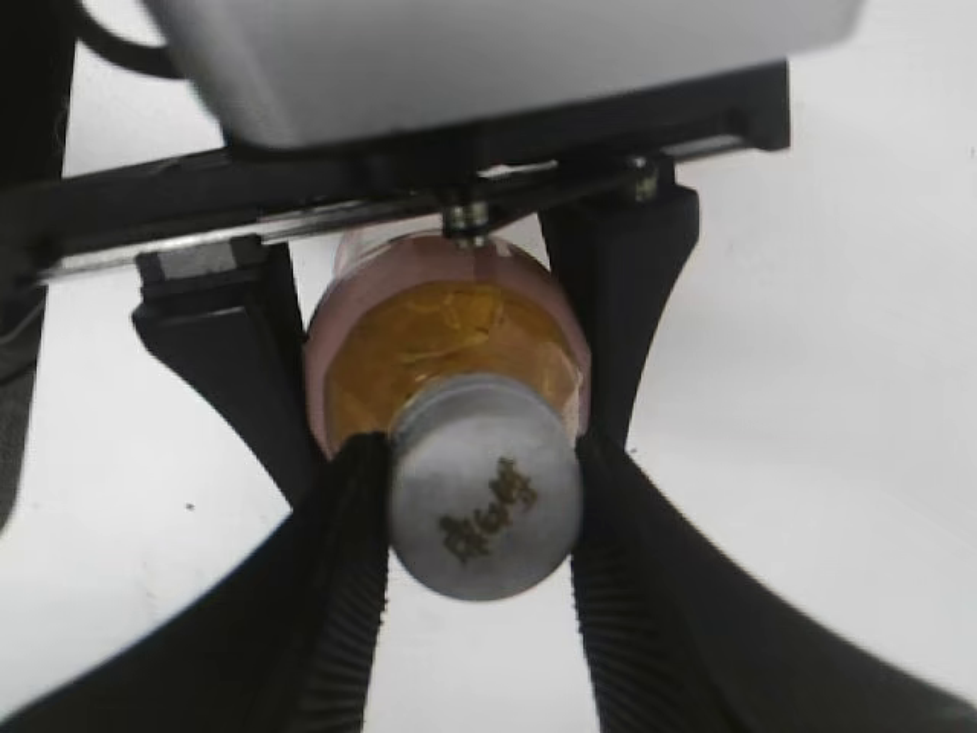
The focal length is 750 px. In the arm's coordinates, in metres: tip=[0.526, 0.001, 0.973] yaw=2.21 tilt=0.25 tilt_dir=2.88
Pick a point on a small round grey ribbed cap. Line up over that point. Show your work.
Small round grey ribbed cap: at (484, 492)
Going straight down, the gripper lands at: (485, 495)
Error right in the image ~ -0.003 m
Error up in the image ~ 0.009 m
Image right, in the arm's axes = (cos(yaw), sin(yaw)) = (cos(2.21), sin(2.21)) = (-0.597, 0.803)
Image up, in the arm's axes = (-sin(yaw), cos(yaw)) = (-0.803, -0.597)
Move = error right * image right + error up * image up = -0.003 * (-0.597, 0.803) + 0.009 * (-0.803, -0.597) = (-0.005, -0.008) m
Goal = tip + move = (0.526, 0.001) + (-0.005, -0.008) = (0.521, -0.007) m
Distance to move = sqrt((-0.005)**2 + (-0.008)**2) = 0.009 m
Lined up already (within 0.02 m)? 0.009 < 0.02, so yes
